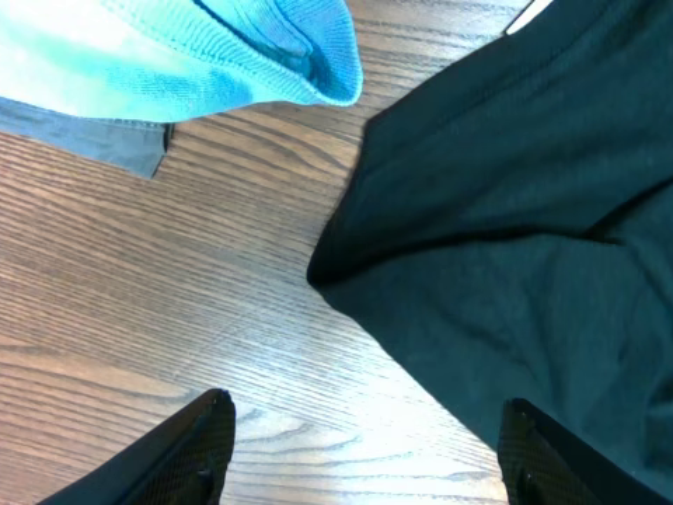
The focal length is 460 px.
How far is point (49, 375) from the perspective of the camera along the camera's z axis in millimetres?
277

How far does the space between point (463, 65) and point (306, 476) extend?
0.248 m

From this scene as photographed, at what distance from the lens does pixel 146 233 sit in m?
0.242

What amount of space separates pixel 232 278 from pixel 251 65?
0.135 meters

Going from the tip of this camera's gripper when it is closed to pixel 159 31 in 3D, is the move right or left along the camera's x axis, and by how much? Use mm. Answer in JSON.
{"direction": "left", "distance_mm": 51}

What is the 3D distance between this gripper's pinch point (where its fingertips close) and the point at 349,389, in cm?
17.0

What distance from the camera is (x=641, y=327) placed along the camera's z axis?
0.227 meters

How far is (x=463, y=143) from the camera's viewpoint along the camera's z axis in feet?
0.687

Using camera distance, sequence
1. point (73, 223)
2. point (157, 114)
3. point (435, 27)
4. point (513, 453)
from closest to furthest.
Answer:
point (513, 453)
point (157, 114)
point (435, 27)
point (73, 223)

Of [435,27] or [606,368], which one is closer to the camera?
[435,27]

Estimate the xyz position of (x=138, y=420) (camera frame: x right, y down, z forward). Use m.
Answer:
(-0.118, 0.101, 0.281)

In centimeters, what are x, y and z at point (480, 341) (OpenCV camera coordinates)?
(7.7, 4.8, 23.8)

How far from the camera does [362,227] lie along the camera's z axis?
0.748ft

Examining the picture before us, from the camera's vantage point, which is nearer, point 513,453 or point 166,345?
point 513,453

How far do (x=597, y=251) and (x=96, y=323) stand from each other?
0.271m

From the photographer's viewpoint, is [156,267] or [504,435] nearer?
[504,435]

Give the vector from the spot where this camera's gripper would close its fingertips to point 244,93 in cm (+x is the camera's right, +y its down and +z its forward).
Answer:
(-3.6, -8.6, 5.6)

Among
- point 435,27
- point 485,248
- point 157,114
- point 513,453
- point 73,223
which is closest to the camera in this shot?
point 513,453

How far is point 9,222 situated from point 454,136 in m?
0.232

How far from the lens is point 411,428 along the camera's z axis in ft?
0.862

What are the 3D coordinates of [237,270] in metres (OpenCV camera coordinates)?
(-0.051, 0.009, 0.243)

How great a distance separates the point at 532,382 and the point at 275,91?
0.201m

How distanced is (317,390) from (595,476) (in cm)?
21.3

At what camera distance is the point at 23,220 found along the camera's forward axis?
0.813 feet

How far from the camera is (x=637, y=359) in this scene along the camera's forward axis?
0.763 ft

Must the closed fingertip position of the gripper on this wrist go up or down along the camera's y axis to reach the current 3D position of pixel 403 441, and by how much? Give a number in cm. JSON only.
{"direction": "down", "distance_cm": 7.8}

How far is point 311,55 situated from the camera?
0.442 feet
